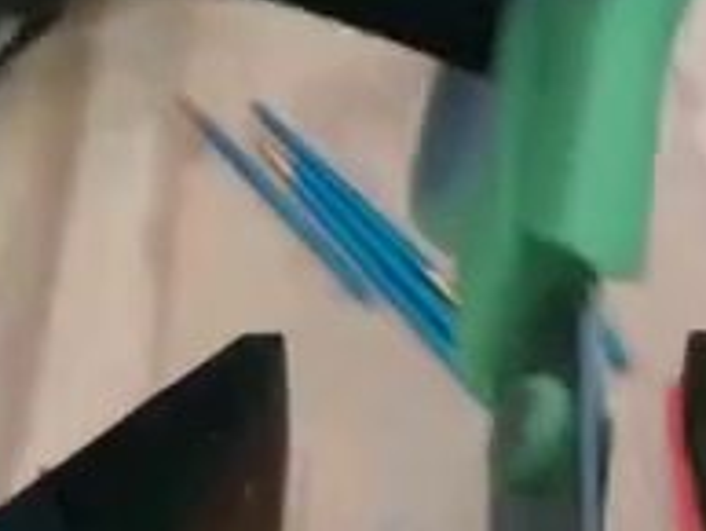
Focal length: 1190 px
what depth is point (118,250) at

43.6 cm

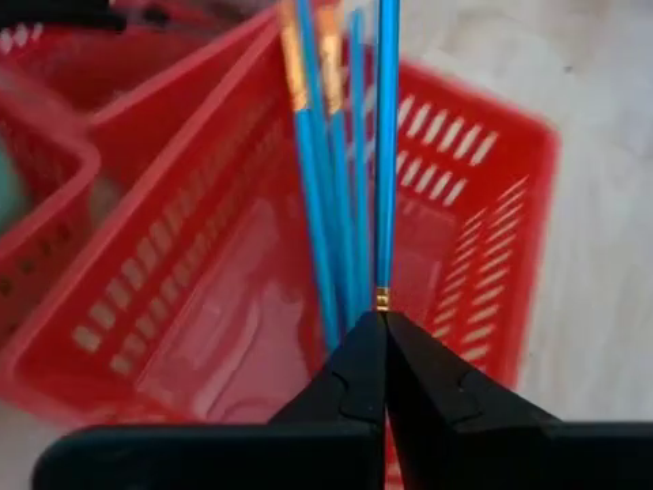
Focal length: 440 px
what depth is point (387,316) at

10.3 cm

